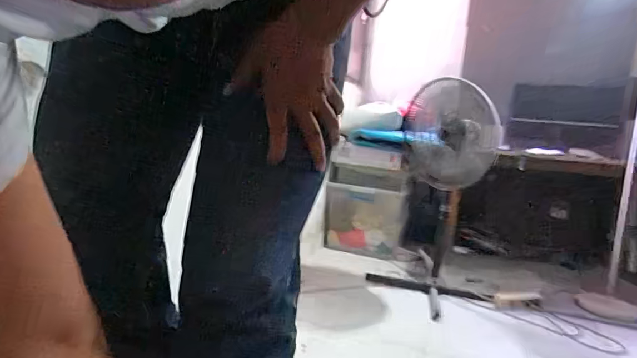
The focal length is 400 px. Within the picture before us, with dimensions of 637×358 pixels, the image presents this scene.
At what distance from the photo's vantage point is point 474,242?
211.0 centimetres

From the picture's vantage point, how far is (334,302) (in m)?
1.74

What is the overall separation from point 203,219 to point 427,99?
55.39 inches

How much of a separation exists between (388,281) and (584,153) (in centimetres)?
111.7

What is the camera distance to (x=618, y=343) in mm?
1393

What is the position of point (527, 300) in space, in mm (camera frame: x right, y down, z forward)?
(882, 512, 1690)

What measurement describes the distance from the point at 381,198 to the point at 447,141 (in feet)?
2.03

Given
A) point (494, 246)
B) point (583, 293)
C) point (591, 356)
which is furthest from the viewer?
point (494, 246)

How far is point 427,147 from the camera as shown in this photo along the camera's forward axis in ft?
5.53

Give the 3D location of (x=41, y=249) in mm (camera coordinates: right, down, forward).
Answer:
(-193, 49, 280)

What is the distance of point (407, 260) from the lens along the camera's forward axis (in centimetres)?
195.3

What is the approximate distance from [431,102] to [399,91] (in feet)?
1.64

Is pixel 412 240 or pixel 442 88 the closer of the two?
pixel 442 88

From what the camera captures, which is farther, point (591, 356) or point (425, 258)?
point (425, 258)

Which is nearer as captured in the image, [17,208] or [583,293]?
[17,208]

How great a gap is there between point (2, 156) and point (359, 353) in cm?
151.0

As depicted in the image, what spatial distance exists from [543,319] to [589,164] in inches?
31.11

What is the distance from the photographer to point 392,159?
205.6 cm

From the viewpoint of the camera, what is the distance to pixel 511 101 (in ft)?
7.54

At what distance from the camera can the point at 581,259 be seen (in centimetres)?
183.0

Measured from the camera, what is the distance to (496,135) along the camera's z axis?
4.851ft

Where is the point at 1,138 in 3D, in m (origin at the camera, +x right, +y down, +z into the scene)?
(-0.178, -0.023, 0.226)

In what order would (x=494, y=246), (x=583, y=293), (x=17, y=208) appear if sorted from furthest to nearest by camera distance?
(x=494, y=246) > (x=583, y=293) > (x=17, y=208)
